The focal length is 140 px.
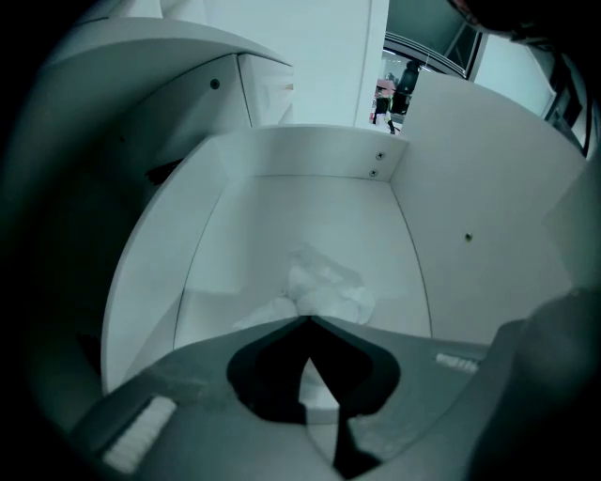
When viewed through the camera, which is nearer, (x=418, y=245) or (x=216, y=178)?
(x=418, y=245)

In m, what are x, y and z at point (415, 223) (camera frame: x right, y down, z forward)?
(0.142, -0.025, 0.155)

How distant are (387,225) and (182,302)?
268 millimetres

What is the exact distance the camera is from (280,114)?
10.89 inches

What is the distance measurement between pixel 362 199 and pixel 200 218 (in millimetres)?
224

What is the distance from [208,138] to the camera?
15.4 centimetres

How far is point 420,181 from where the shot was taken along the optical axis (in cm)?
14.1

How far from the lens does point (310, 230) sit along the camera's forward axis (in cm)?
16.8

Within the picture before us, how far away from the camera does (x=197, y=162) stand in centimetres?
13.8

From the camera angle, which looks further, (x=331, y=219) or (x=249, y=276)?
(x=331, y=219)

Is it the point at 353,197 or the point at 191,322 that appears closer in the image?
the point at 191,322

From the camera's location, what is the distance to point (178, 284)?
0.402ft

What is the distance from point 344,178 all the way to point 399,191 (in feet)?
0.295

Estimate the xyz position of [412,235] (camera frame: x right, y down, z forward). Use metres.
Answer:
(0.142, -0.010, 0.161)

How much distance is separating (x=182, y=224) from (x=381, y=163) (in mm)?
283

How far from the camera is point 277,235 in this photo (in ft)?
0.543

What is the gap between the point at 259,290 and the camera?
135 mm

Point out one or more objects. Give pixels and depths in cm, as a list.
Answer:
- drawer [309, 151]: 18.6 cm
